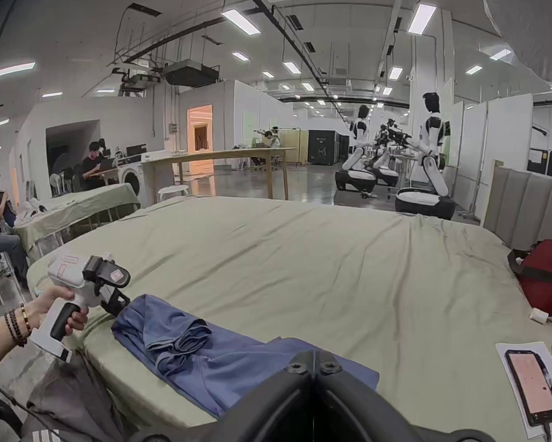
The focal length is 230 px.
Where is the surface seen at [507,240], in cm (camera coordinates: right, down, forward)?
(95.0, 4.0, 61.0)

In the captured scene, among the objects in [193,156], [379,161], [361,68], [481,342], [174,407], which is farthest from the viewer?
[361,68]

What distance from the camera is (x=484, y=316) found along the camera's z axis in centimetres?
31.2

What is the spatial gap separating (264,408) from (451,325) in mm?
441

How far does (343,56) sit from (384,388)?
9180 mm

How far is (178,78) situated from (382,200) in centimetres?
665.0

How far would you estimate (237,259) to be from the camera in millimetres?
622

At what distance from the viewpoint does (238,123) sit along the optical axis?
7.038 m

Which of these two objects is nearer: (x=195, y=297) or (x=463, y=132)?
(x=195, y=297)

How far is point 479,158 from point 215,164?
23.535ft

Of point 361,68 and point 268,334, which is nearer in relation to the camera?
point 268,334

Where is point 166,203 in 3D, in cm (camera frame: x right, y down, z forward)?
(-70.6, -12.9, 138.3)

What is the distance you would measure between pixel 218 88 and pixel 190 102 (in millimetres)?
1119

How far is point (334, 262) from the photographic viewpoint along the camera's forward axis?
0.585 metres

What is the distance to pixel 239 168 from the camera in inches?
286.12

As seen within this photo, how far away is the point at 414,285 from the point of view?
1.488 feet

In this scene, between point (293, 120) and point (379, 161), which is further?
point (293, 120)

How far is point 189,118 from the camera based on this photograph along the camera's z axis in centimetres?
729.1

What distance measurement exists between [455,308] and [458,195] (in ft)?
12.475

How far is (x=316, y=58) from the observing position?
7.009 metres

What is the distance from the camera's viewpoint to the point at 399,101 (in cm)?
640.8

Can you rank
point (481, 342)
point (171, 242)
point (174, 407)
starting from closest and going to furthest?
1. point (174, 407)
2. point (481, 342)
3. point (171, 242)

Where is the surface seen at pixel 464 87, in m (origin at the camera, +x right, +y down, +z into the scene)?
(5.479, -4.540, 4.706)
